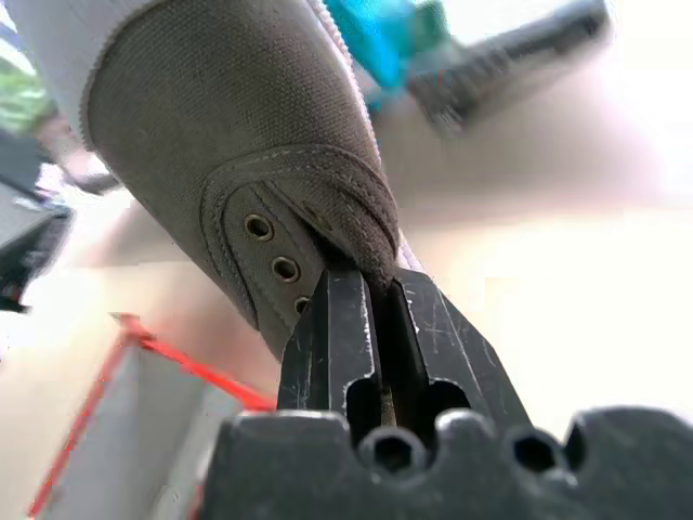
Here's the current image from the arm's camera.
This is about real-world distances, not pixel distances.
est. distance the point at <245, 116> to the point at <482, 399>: 7cm
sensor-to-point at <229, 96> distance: 8cm
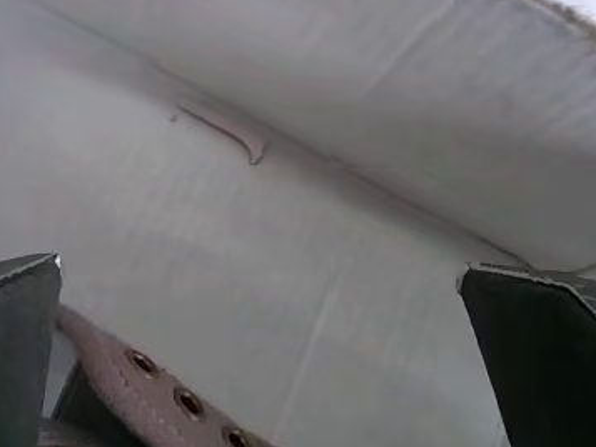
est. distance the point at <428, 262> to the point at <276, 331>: 6cm
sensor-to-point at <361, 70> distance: 17cm
